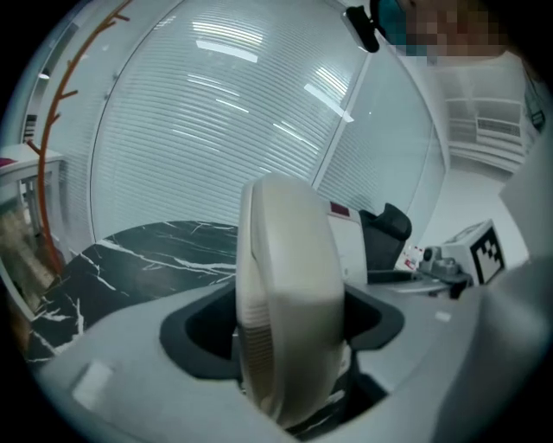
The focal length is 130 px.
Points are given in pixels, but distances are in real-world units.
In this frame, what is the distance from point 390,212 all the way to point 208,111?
1.042 m

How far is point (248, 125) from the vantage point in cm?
44.4

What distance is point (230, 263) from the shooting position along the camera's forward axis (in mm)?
324

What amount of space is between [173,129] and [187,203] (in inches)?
12.18

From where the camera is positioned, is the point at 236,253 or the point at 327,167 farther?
the point at 327,167

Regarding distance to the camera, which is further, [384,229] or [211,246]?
[384,229]

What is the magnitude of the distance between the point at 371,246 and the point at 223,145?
37.30 inches

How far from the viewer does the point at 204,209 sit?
0.516 metres

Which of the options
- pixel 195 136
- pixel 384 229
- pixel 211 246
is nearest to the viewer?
pixel 211 246

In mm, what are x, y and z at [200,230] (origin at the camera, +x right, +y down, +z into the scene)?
(-258, 33, 394)

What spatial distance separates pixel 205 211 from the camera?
520 millimetres

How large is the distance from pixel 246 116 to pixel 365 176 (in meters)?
0.709

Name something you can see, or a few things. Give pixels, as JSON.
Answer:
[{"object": "cream handset", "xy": [289, 294]}]

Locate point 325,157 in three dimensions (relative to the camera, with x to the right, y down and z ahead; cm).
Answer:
(21.7, -29.2, 54.6)

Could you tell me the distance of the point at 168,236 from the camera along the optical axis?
0.955 feet

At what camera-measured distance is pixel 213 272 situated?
272 millimetres

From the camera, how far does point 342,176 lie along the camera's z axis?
63.4 cm

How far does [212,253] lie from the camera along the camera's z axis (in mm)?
328
